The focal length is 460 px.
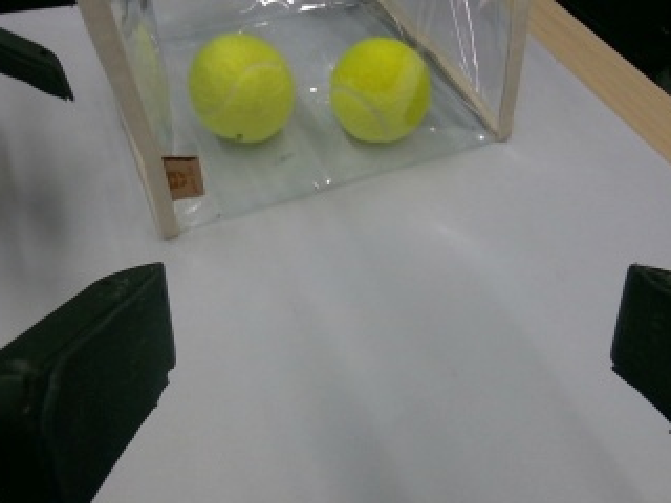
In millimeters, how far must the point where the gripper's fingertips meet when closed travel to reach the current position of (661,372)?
58

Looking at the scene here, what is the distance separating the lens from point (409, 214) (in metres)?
0.291

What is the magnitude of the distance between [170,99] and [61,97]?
0.115 metres

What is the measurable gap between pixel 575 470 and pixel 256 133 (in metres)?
0.261

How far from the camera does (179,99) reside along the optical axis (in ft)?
1.122

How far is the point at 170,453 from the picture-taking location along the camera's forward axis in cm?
21.1

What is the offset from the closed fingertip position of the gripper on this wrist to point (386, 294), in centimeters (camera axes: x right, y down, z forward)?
(1.6, 1.8, 14.7)

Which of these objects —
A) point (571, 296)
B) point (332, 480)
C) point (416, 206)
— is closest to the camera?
point (332, 480)

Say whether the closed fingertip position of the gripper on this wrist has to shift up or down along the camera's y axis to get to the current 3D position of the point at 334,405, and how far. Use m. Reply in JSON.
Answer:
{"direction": "down", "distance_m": 0.070}

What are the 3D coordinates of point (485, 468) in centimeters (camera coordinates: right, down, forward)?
(7.1, 10.2, 21.1)

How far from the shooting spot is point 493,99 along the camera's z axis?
1.062ft

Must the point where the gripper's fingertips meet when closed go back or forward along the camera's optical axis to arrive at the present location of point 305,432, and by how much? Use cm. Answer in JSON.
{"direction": "forward", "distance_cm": 10.6}

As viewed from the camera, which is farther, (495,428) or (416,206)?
(416,206)

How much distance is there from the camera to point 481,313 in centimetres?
25.5

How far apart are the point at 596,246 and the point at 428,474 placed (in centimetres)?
17.9

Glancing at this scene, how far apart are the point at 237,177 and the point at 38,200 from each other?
12.0cm

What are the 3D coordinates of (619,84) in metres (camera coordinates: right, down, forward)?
(0.264, -0.155, 0.409)

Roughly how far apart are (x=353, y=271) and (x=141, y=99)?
13.9 centimetres

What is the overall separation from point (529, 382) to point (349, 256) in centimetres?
12.0

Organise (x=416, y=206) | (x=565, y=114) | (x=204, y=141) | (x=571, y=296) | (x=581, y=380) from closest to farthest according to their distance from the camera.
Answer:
(x=581, y=380) → (x=571, y=296) → (x=416, y=206) → (x=204, y=141) → (x=565, y=114)

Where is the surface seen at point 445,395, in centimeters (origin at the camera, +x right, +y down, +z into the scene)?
(5.6, 7.3, 22.9)

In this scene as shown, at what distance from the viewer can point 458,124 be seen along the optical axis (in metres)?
0.340

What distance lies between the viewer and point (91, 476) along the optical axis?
63 mm

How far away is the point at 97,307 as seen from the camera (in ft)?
0.231

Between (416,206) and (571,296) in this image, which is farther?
(416,206)

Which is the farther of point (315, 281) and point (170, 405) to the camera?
point (315, 281)

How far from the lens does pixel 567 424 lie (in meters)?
0.223
